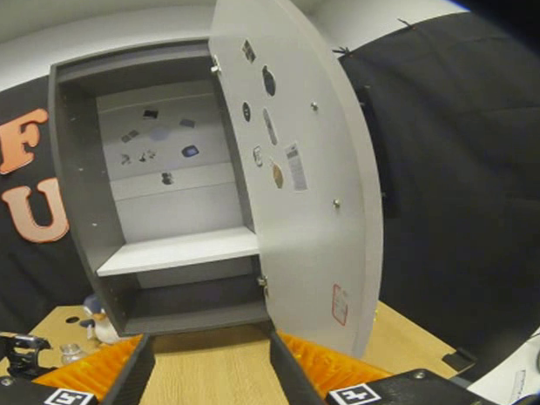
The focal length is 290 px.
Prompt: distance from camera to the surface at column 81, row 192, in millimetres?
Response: That's 528 mm.

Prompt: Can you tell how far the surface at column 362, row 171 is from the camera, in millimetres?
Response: Its depth is about 192 mm.

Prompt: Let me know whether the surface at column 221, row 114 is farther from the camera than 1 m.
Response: No

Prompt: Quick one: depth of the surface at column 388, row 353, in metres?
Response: Approximately 0.536 m.

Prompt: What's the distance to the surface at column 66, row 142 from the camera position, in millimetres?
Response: 479 mm, roughly.

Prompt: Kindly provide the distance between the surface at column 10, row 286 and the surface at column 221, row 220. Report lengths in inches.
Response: Best guess: 40.5 in.

